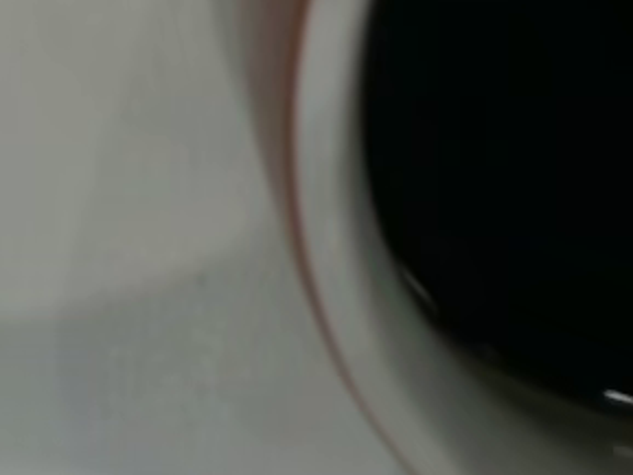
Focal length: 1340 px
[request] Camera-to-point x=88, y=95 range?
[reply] about 18.2 centimeters
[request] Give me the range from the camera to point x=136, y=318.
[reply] about 19.3 centimeters
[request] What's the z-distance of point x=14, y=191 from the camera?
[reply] about 18.7 centimeters
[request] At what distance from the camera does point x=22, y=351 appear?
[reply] about 19.5 centimeters
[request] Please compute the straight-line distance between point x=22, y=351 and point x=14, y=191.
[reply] about 2.5 centimeters
